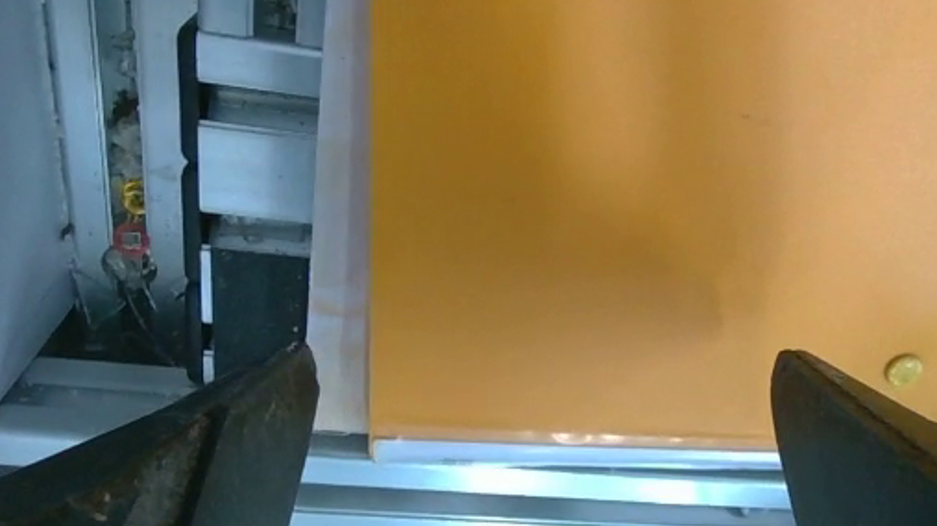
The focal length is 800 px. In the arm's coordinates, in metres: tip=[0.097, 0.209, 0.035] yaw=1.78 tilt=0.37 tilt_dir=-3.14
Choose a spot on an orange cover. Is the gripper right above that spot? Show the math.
Orange cover: at (843, 93)
Where the gripper would land: (531, 323)
Error right in the picture ≈ 0.057 m
Error up in the picture ≈ 0.047 m
Picture right, in the arm's axes = (cos(yaw), sin(yaw)) = (cos(1.78), sin(1.78)) = (-0.208, 0.978)
Picture up, in the arm's axes = (-sin(yaw), cos(yaw)) = (-0.978, -0.208)
Move = error right × picture right + error up × picture up = 0.057 × (-0.208, 0.978) + 0.047 × (-0.978, -0.208) = (-0.058, 0.046) m
Goal = tip + move = (0.097, 0.209) + (-0.058, 0.046) = (0.039, 0.255) m
Length of the move = √((-0.058)² + 0.046²) = 0.074 m
Lined up (within 0.02 m)? 0.074 ≥ 0.02, so no
